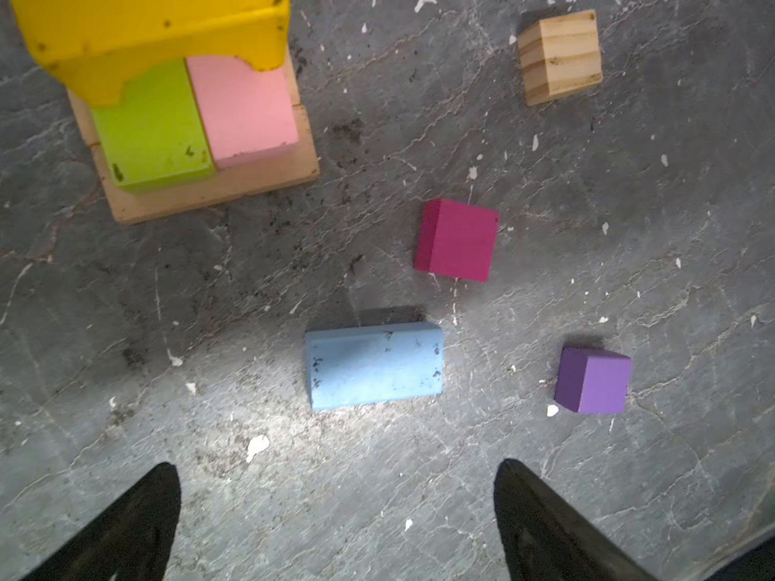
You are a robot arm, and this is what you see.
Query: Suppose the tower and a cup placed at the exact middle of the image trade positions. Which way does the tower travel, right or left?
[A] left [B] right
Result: B
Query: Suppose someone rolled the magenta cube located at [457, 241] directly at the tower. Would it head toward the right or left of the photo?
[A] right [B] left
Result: B
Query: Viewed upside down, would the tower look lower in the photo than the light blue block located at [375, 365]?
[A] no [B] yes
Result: B
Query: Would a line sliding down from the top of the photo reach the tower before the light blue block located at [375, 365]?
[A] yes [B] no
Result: A
